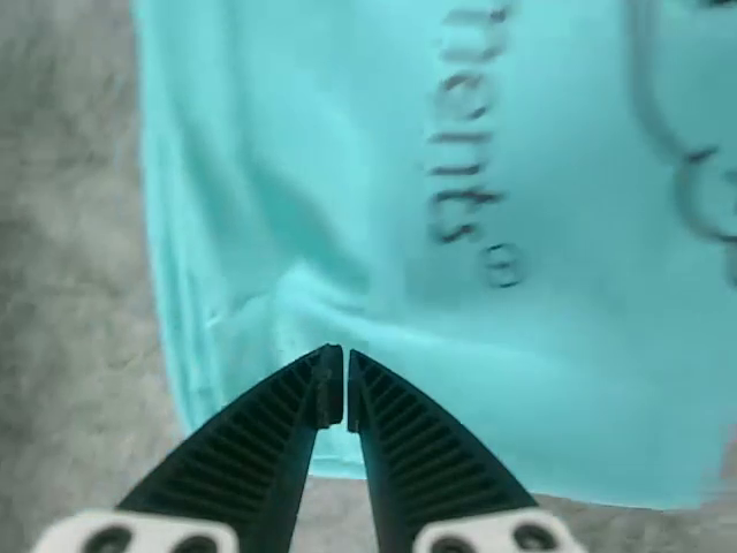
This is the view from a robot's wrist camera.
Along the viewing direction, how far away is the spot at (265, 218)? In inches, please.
Roughly 5.9 inches.
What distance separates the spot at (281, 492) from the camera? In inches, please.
Roughly 3.6 inches.
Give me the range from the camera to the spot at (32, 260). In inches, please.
Roughly 6.8 inches.
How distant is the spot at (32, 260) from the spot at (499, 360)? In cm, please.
Roughly 15.4 centimeters.
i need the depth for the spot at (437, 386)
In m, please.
Roughly 0.164 meters.
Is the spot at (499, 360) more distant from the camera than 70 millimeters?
Yes.
